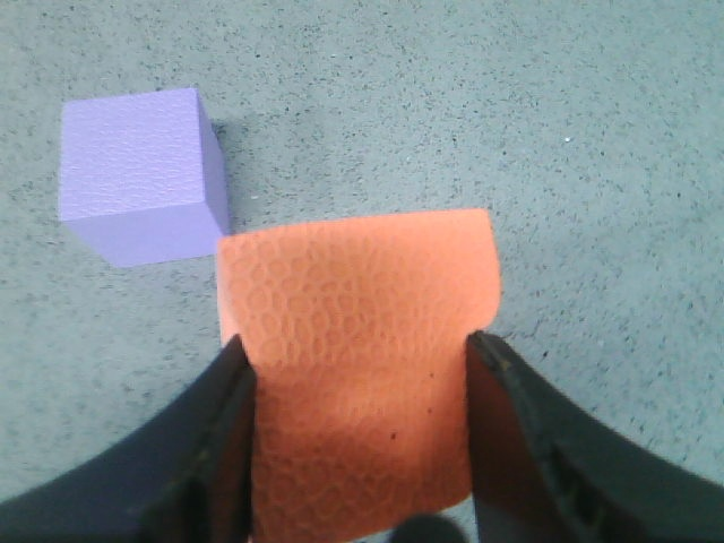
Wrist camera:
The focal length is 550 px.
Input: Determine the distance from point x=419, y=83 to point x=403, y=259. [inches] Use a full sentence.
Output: In the real scene, point x=419, y=83 and point x=403, y=259 are separated by 9.5in, point to point.
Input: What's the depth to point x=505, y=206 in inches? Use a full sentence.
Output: In camera coordinates, point x=505, y=206 has a depth of 12.0in.
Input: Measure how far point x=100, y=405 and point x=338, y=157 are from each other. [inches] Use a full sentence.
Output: The vector from point x=100, y=405 to point x=338, y=157 has a length of 6.8in.
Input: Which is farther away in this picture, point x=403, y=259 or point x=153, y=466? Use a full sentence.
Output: From the camera's viewpoint, the farther of point x=403, y=259 and point x=153, y=466 is point x=403, y=259.
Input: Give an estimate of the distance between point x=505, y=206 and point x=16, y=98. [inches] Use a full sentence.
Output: The distance from point x=505, y=206 to point x=16, y=98 is 11.3in.
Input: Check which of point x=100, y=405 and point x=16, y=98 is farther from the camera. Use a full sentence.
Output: Checking point x=100, y=405 against point x=16, y=98, the farther from the camera turns out to be point x=16, y=98.
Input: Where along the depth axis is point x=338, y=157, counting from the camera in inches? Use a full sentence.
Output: In camera coordinates, point x=338, y=157 has a depth of 12.4in.
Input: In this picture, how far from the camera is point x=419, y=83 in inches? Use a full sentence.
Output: The camera is separated from point x=419, y=83 by 13.1in.
